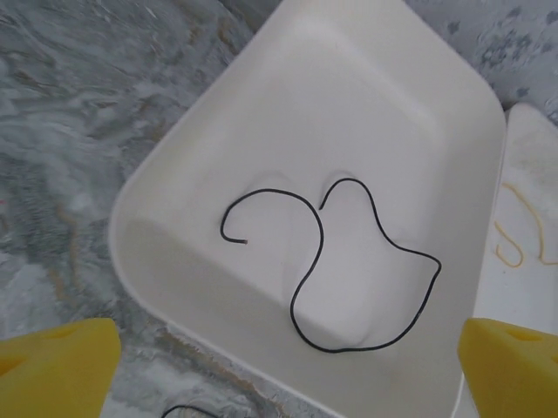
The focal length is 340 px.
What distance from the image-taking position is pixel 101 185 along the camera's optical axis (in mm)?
244

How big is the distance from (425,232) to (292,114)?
18.1 cm

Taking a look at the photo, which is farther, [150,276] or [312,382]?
[312,382]

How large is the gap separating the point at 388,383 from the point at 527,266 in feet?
0.908

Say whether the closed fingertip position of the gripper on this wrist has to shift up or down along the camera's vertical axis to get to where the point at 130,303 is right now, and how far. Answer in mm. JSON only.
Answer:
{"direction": "down", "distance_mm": 29}

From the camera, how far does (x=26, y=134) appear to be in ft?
0.759

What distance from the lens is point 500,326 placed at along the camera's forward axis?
0.083 metres

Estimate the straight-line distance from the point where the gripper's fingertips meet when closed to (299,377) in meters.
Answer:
0.174

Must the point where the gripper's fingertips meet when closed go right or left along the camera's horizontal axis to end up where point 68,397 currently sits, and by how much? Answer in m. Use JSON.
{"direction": "left", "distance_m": 0.049}

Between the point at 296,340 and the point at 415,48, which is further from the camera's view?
the point at 415,48

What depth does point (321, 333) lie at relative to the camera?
280 mm

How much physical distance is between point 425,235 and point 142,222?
0.884 feet

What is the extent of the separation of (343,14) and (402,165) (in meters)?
0.175

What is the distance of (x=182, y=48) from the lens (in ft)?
1.000

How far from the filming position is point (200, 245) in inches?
10.21

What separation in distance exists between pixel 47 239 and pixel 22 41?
0.151m

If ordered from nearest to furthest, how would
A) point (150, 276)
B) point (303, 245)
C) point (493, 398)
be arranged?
point (493, 398), point (150, 276), point (303, 245)

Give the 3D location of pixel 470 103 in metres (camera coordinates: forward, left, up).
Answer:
(0.379, -0.209, 0.119)

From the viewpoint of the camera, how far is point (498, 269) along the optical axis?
0.401 meters

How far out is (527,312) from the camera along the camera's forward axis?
1.323 feet

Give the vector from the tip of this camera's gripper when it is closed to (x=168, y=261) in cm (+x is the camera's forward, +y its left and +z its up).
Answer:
(14.3, 8.1, -0.1)

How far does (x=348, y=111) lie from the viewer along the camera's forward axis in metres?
0.368

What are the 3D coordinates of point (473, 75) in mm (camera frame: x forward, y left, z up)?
(361, -203, 143)

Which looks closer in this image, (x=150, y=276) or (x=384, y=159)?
(x=150, y=276)

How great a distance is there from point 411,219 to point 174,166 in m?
0.242

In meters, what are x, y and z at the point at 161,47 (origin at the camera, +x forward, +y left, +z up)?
(0.296, 0.106, 0.142)

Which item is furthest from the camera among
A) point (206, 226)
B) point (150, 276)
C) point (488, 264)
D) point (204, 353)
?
point (488, 264)
